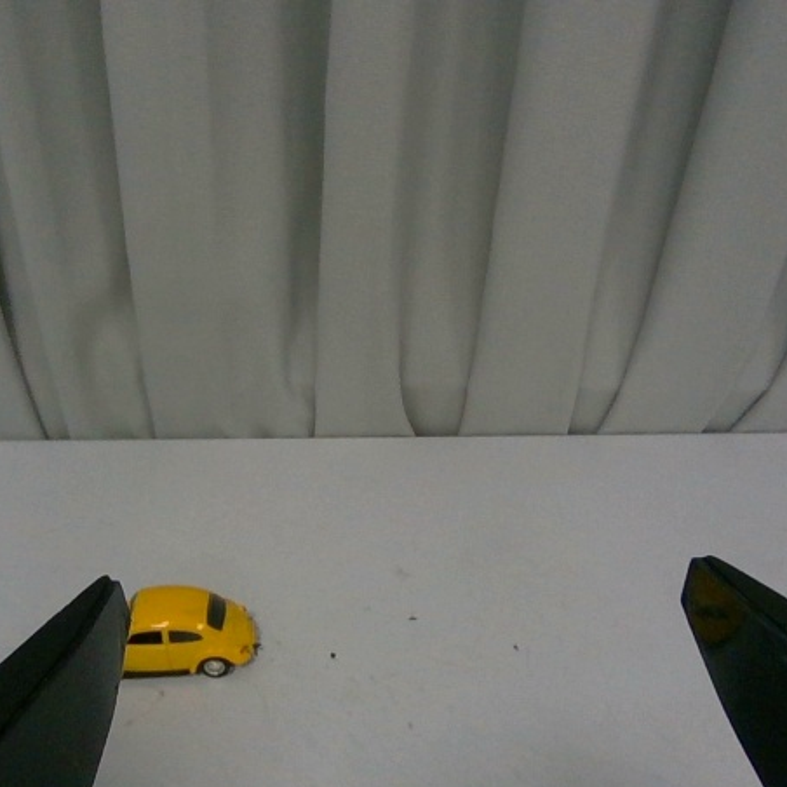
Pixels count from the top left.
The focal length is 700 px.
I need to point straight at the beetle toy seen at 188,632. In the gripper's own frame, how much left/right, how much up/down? left 3.0in; down 8.0in
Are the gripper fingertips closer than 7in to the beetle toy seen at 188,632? no
